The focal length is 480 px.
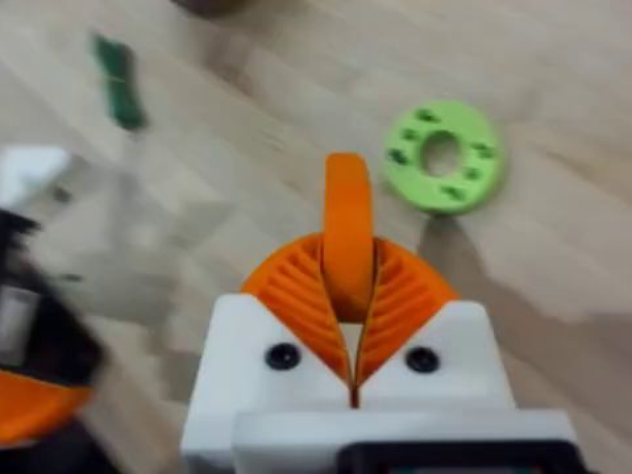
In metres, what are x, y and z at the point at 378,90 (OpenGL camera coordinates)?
(0.055, 0.129, -0.418)

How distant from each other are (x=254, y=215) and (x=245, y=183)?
0.107 ft

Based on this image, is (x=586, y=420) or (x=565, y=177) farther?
(x=565, y=177)

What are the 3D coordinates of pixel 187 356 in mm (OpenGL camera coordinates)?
(-117, -110, -451)

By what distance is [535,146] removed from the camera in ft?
1.18

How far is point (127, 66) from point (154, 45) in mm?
40

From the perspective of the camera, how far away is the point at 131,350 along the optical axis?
1.566 feet

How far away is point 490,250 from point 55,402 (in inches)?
11.97

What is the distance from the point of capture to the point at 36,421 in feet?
0.91

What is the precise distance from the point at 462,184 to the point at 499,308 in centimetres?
9.6

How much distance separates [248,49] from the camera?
1.561 feet

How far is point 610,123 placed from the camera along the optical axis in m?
0.34

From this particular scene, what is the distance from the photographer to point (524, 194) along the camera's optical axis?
357mm

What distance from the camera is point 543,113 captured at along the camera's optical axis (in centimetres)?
36.3

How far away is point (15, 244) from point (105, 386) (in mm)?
207

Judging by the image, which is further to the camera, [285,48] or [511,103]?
[285,48]

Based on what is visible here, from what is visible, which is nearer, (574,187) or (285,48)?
(574,187)

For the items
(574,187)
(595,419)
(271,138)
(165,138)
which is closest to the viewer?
(595,419)

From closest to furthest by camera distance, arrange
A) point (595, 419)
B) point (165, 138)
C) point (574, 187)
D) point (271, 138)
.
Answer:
point (595, 419), point (574, 187), point (271, 138), point (165, 138)

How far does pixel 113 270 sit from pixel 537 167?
0.41 meters

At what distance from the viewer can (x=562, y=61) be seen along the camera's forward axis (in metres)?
0.36

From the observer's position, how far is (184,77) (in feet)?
1.64

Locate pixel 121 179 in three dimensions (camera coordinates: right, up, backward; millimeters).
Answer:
(-202, 60, -512)
